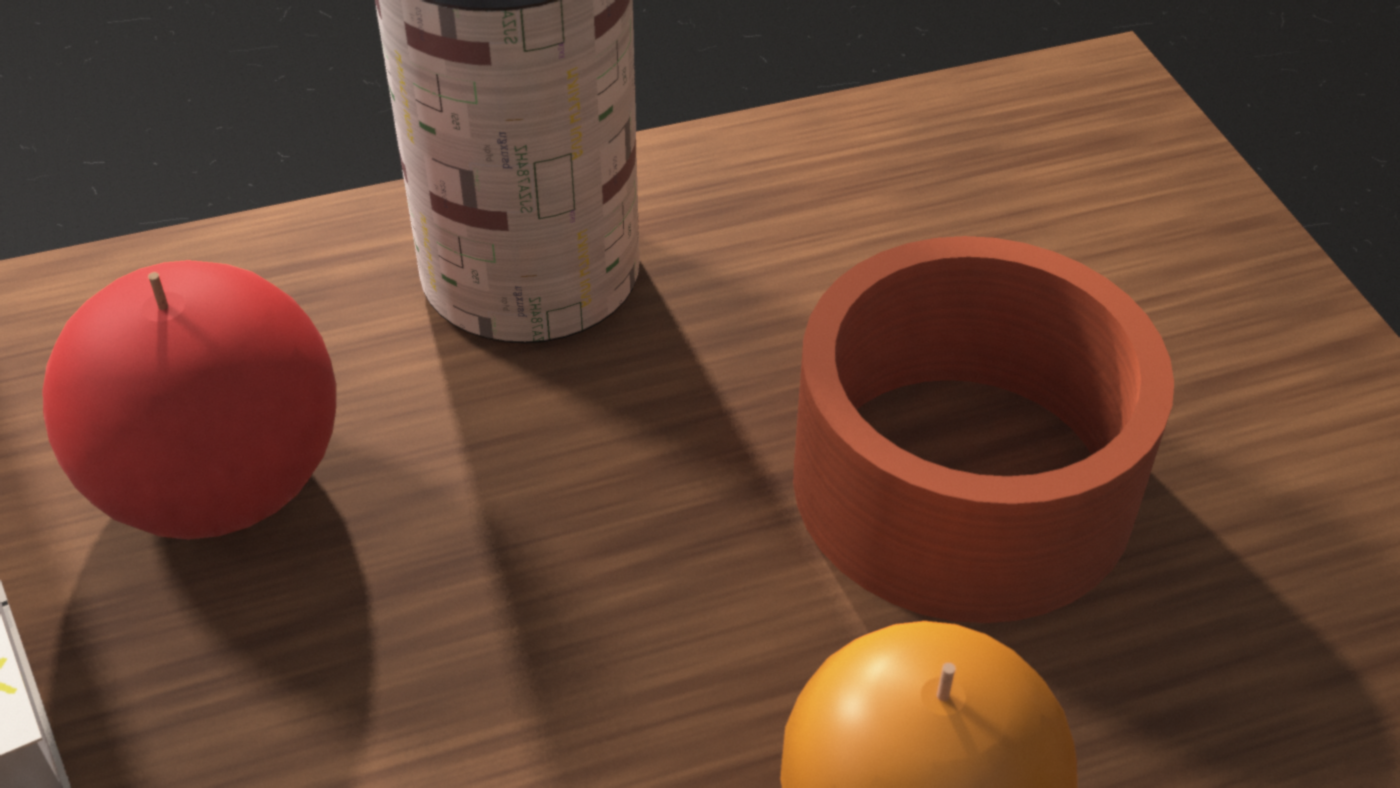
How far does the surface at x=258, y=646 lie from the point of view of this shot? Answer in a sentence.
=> Measured from the camera, the surface at x=258, y=646 is 41.1 centimeters away.
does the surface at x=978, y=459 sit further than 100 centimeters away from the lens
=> Nope.
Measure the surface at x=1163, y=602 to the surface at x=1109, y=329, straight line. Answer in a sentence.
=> The surface at x=1163, y=602 and the surface at x=1109, y=329 are 7.1 centimeters apart.
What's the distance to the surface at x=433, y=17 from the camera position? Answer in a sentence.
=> The surface at x=433, y=17 has a depth from the camera of 39.9 centimeters.
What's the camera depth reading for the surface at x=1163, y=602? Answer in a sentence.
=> The depth at the surface at x=1163, y=602 is 42.2 centimeters.
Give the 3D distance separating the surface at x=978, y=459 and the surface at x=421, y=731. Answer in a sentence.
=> In the real scene, the surface at x=978, y=459 and the surface at x=421, y=731 are separated by 16.7 centimeters, point to point.
